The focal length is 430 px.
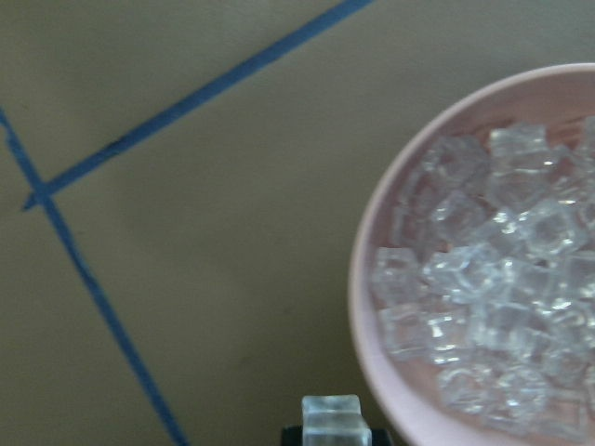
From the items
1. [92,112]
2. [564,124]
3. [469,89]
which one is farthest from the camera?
[92,112]

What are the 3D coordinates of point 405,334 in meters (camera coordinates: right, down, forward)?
(0.058, 0.061, 0.231)

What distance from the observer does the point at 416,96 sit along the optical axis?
0.281m

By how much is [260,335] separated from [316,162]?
126 millimetres

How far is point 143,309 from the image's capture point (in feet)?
1.001

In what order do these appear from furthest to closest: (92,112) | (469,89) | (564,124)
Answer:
(92,112)
(469,89)
(564,124)

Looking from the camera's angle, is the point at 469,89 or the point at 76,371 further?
the point at 76,371

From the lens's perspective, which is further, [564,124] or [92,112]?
[92,112]

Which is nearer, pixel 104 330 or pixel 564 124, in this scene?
pixel 564 124

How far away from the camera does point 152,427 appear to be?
31.0 centimetres

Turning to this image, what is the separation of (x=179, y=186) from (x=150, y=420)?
170mm

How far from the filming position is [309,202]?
29.1 centimetres

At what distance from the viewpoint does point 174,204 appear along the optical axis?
0.299m

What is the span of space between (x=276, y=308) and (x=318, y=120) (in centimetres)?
13.2

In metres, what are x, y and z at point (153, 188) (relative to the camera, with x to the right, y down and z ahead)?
(-0.101, -0.023, 0.299)

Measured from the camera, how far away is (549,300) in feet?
0.718

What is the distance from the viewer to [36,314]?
1.024 feet

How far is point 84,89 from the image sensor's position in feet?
0.981

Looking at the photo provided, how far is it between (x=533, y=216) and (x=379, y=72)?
13.3cm

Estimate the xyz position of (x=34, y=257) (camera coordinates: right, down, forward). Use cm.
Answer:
(-19.0, 2.6, 30.9)

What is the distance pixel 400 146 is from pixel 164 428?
25.9cm

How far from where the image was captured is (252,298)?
29.8 cm

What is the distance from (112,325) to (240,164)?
0.148m
